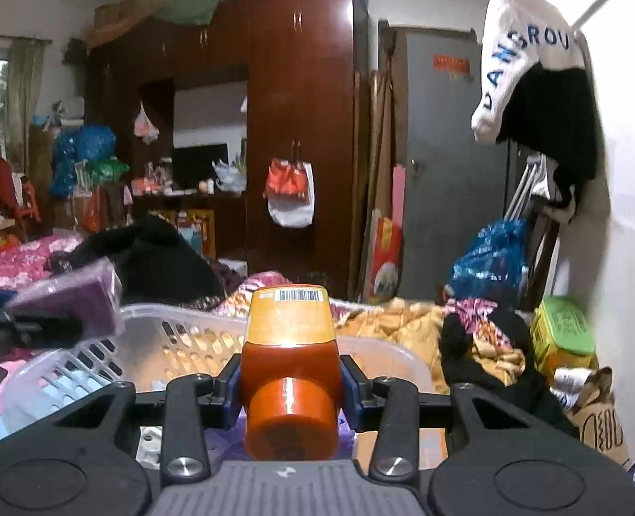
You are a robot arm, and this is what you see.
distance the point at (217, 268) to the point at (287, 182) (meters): 1.05
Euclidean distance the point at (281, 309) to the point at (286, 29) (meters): 2.60
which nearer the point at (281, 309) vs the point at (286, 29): point at (281, 309)
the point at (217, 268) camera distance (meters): 1.49
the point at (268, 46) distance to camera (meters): 2.21
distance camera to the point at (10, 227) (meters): 2.08
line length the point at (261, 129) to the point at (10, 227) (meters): 2.19
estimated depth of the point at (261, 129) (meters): 2.40
